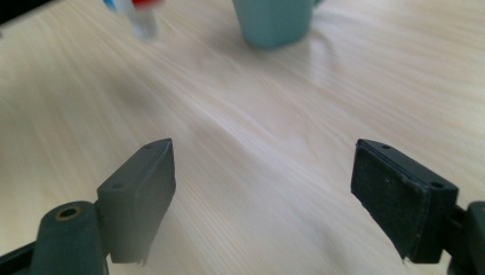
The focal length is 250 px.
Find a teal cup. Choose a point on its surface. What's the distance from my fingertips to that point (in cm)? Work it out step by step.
Where the fingertips would meet: at (261, 151), depth ≈ 11.2 cm
Teal cup: at (275, 20), depth ≈ 22.0 cm
Forward = object depth − fingertip depth = 22.0 − 11.2 = 10.8 cm
Right of the fingertips ≈ 2.0 cm
Down from the fingertips ≈ -11.1 cm
Distance = √(forward² + right² + down²) = √(10.8² + 2.0² + (-11.1)²) = 15.6 cm
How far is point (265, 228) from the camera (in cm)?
15.1
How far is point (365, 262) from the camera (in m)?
0.13
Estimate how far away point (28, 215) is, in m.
0.18
